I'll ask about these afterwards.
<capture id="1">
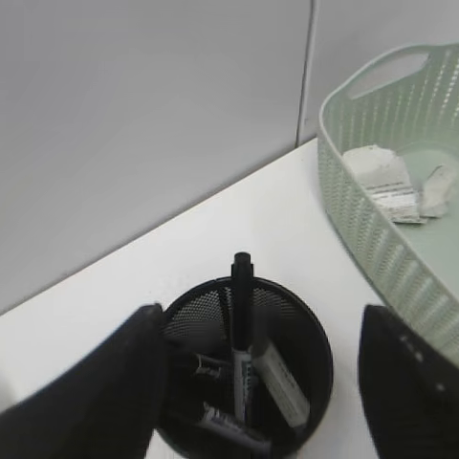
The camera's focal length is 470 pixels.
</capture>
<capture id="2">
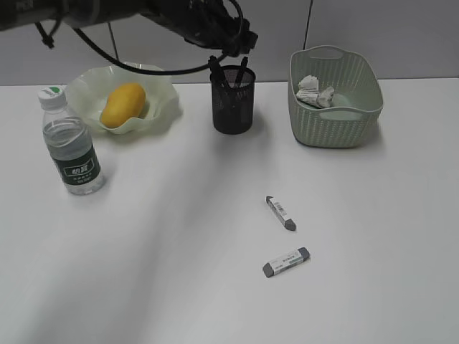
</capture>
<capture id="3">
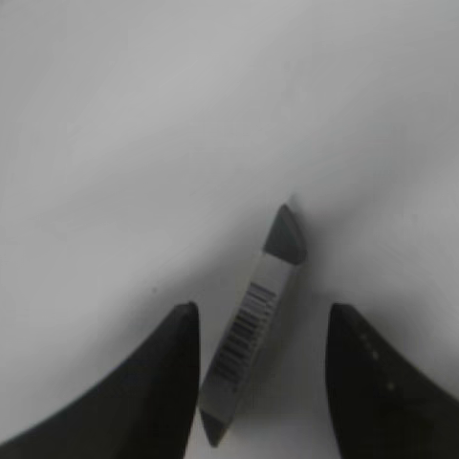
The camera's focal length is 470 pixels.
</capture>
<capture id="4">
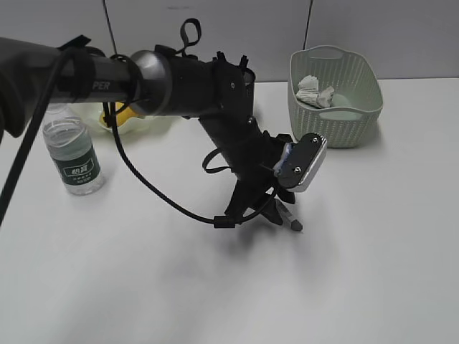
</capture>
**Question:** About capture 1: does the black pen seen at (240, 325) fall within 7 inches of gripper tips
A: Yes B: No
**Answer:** A

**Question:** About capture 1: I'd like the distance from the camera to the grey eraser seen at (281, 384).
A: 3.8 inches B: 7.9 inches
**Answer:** B

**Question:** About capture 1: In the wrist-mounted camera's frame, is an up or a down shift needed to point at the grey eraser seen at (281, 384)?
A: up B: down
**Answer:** B

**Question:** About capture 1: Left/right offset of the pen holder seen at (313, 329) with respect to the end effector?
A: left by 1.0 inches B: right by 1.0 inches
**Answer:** B

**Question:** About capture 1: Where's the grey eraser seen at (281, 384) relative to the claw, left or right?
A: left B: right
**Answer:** B

